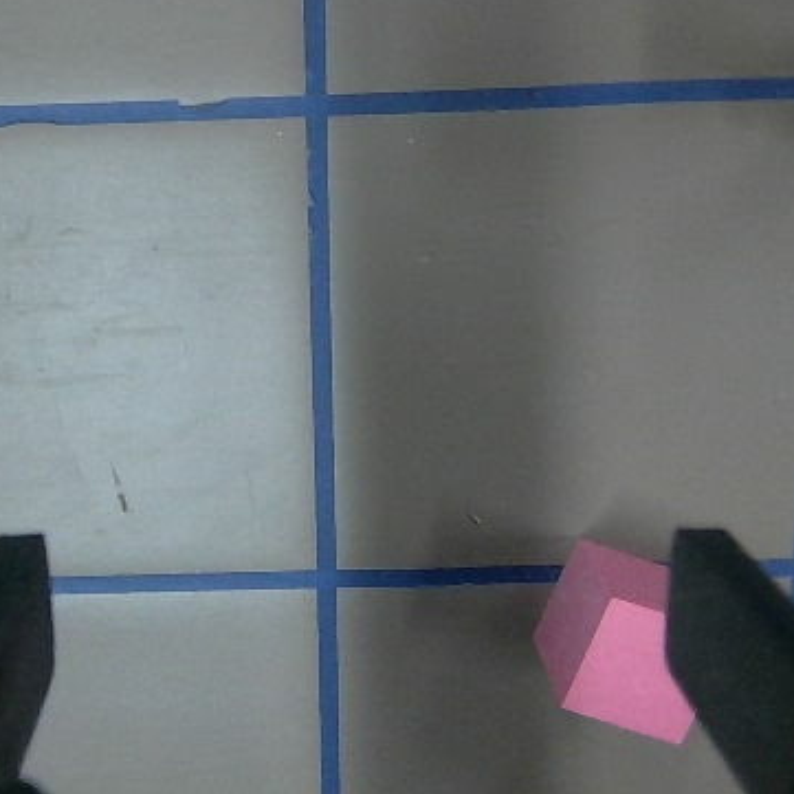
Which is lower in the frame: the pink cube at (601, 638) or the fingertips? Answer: the pink cube at (601, 638)
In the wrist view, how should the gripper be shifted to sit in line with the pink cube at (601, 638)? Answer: right by 12.5 cm, down by 17.3 cm
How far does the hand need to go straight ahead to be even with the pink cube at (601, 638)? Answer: around 27.6 cm
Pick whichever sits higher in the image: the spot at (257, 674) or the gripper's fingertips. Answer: the gripper's fingertips
